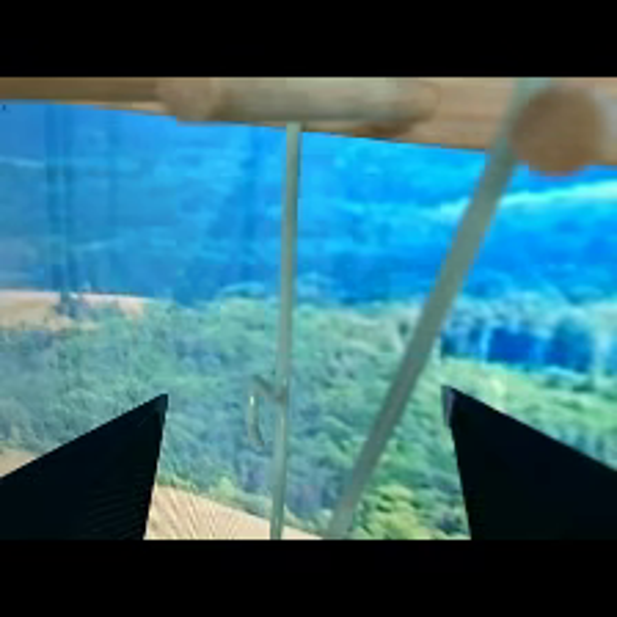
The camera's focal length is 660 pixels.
Q: As seen in the photo, which lies farther from the camera: the point at (x=381, y=381) or the point at (x=136, y=260)?
A: The point at (x=136, y=260).
Q: In this image, is the point at (x=246, y=351) over 0.42 meters away from the camera?
A: No.
Q: Give me the range from the camera to the point at (x=246, y=218).
A: 0.205 meters.
Q: Along the viewing direction, how far away is the point at (x=411, y=356)?
A: 0.187 meters.
